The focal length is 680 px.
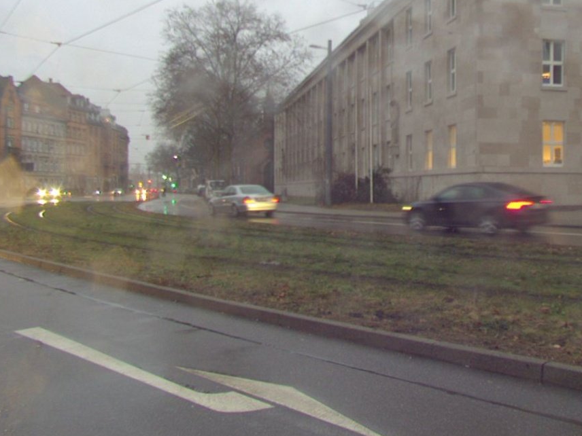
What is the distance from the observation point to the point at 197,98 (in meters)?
58.5

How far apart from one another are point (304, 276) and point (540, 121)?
21.9 meters

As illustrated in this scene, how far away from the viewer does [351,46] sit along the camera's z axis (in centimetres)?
5088

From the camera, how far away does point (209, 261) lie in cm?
1254

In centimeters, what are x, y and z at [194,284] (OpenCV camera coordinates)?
(-128, 87, 941)

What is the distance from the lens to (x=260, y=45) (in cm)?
5195

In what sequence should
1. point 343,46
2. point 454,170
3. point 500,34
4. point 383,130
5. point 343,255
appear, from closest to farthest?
point 343,255 → point 500,34 → point 454,170 → point 383,130 → point 343,46

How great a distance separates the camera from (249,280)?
9713mm

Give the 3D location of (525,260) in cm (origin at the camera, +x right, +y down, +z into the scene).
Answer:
(418, 74, 1184)

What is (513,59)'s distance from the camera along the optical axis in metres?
28.3

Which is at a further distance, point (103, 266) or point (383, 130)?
point (383, 130)

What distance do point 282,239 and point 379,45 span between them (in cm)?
2841

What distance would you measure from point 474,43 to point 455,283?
70.8 ft

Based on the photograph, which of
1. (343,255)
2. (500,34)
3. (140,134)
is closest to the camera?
(343,255)

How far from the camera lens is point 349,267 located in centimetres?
1141

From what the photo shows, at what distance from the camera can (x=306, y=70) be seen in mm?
55171

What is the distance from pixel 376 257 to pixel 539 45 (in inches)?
771

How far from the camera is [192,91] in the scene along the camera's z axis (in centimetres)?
4912

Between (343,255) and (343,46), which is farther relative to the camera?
(343,46)

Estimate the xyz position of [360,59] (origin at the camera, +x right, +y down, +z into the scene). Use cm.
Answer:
(518, -1148, 4965)

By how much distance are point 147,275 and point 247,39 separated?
44.0 metres

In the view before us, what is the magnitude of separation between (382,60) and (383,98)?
7.90 feet

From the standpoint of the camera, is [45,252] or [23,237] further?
[23,237]
